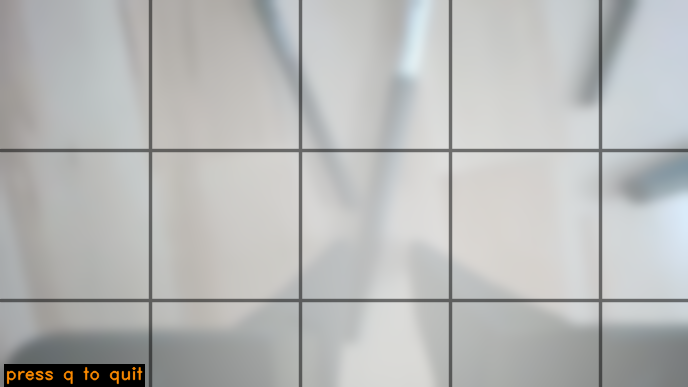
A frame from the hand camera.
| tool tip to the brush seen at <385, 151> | 0.032 m |
